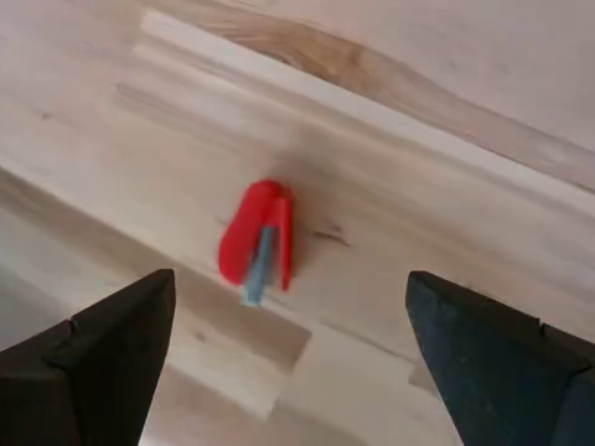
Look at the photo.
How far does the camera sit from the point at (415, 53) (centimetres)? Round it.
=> 14 cm.
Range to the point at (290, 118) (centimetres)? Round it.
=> 15 cm.
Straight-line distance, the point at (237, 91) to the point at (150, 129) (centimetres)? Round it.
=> 4 cm.
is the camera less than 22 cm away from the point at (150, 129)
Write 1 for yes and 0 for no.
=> 1
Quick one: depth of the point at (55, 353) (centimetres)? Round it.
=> 6 cm.
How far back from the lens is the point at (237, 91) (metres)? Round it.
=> 0.15 m.
